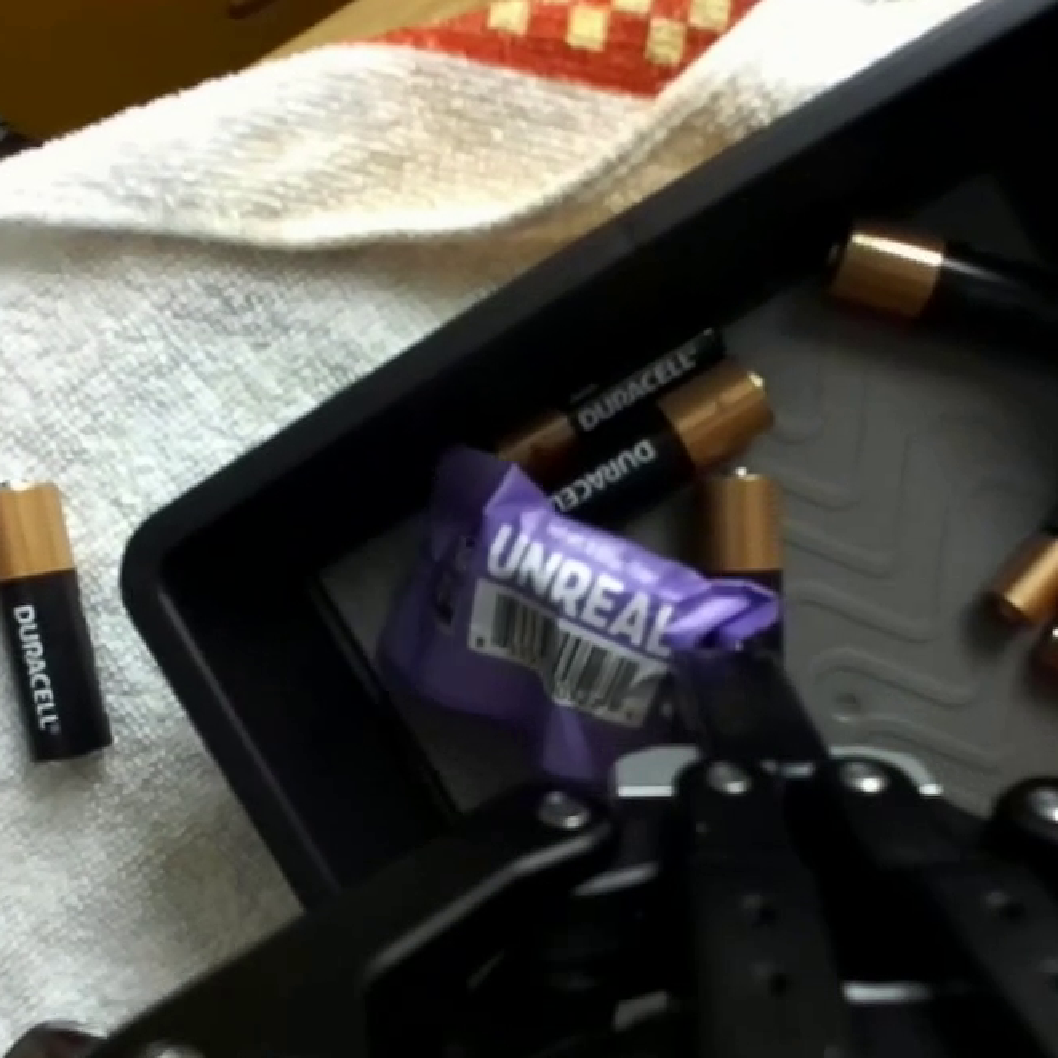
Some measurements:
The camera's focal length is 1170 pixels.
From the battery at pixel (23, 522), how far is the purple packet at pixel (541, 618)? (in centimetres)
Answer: 9.3 cm or so.
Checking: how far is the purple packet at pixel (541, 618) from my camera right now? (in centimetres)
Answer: Around 17.5 cm.
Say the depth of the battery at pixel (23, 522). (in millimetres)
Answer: I'd say 200 mm.
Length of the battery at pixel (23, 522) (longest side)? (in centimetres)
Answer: 4.7 cm.
